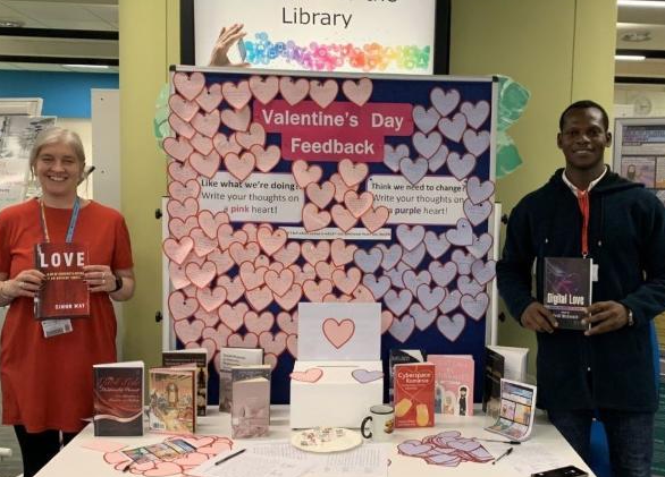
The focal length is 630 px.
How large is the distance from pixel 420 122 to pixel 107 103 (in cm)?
156

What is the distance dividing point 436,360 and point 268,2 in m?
1.57

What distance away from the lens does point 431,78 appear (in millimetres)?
2246

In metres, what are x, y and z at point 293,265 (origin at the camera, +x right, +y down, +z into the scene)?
(-0.14, 0.10, 2.22)

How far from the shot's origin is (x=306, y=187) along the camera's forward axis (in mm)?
2222

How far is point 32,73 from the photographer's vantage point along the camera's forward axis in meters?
10.4

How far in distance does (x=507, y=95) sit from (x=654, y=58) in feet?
22.1

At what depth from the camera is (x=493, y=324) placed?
89.0 inches

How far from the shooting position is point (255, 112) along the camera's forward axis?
7.27 feet

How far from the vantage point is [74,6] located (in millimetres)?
6625

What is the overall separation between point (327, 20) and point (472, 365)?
4.87 ft

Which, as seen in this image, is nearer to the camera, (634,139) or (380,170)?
(380,170)

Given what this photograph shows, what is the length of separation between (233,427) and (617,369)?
125 centimetres

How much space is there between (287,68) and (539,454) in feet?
5.65

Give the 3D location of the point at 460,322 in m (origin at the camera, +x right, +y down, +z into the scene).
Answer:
(0.46, 0.30, 2.26)

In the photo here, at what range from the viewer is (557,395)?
2.10 meters

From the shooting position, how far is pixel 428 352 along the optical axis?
2.27 metres

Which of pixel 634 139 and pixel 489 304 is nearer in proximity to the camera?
pixel 489 304

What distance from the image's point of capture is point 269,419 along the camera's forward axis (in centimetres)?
200

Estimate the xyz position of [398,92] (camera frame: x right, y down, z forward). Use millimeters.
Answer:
(237, -520, 2248)

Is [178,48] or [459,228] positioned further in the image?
[178,48]
